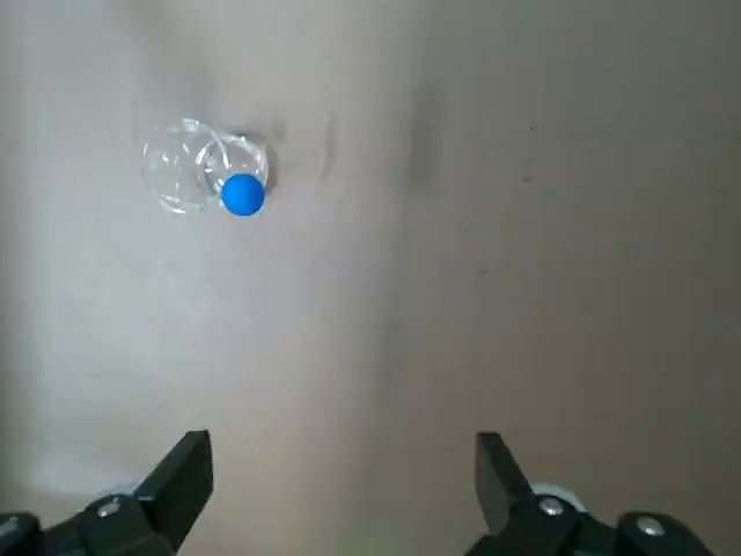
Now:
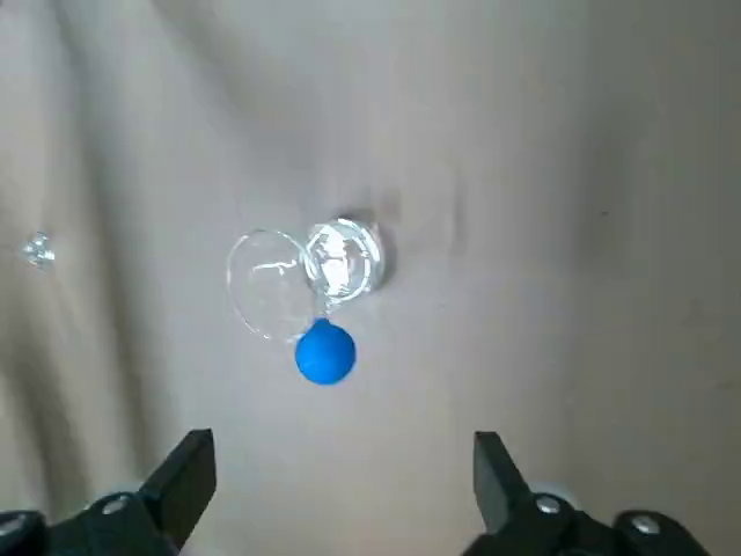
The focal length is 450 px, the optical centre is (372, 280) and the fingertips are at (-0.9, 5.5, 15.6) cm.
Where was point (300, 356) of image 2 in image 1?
[225, 194]
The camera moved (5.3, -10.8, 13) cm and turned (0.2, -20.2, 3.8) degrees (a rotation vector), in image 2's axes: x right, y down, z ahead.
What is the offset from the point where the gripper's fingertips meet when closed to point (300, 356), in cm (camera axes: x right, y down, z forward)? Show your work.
Same point in image 1: (225, 194)
Lens distortion: small
Corrected for the turn = (225, 194) rotated by (-0.2, 20.2, -3.8) degrees = (384, 204)
Parallax in y = 204 − 356 = -152 px
Pixels from centre = 204 − 280 = -76 px
Depth = (focal length × move down − pixels from centre × move ahead) / parallax = (450 × (-10.8) − (-76) × 13) / (-152) = (-4860 − (-988)) / (-152) = -3872 / (-152) = 25.5 cm
Right of the camera = (x − centre x) × depth / focal length = (300 − 372) × 25.5 / 450 = -4.1 cm
Down from the camera = (y − centre y) × depth / focal length = (356 − 280) × 25.5 / 450 = 4.3 cm
From the fingertips = (right, down, depth) − fingertips = (-4.1, 4.3, 25.5) − (-0.9, 5.5, 15.6) = (-3.2, -1.2, 9.9) cm
Between the fingers? no
